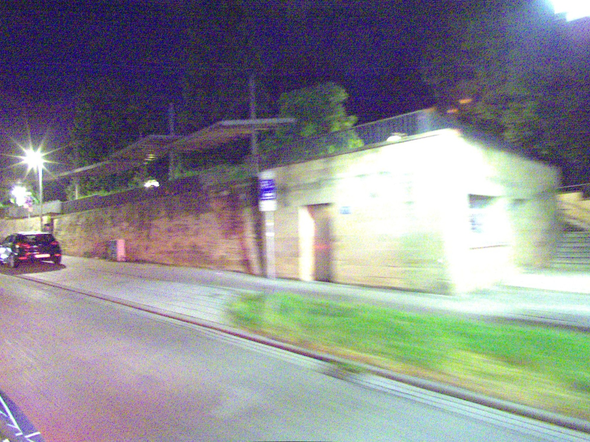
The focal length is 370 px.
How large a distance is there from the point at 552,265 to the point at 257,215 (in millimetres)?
9643

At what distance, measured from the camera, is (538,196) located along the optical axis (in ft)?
39.7

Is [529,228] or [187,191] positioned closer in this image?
[529,228]

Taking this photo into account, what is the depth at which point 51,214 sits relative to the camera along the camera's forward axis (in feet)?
78.6

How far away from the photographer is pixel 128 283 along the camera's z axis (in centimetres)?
1024

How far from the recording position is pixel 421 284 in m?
8.36

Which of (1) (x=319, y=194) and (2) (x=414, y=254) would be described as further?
(1) (x=319, y=194)

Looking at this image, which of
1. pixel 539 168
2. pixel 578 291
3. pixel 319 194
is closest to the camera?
pixel 578 291

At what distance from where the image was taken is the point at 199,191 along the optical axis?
14.2m

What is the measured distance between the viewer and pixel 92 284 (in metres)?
10.4

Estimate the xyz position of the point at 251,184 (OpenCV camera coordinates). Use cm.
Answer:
(-145, -119, 1235)

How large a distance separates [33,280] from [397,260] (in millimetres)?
11283

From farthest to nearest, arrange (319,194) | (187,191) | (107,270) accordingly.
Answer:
1. (187,191)
2. (107,270)
3. (319,194)

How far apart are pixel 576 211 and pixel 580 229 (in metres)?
2.24

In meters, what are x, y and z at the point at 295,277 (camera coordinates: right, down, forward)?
(0.03, 1.62, 10.71)

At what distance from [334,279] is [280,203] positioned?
2739 mm

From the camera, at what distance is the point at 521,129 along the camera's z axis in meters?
18.6

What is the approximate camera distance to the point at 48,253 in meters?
15.9

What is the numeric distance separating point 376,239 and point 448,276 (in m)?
1.90

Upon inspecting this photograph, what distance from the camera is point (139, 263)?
52.6ft

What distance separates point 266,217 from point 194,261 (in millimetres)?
4061

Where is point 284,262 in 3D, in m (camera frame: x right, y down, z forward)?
(-0.32, 1.20, 10.99)

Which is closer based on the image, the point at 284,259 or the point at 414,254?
the point at 414,254
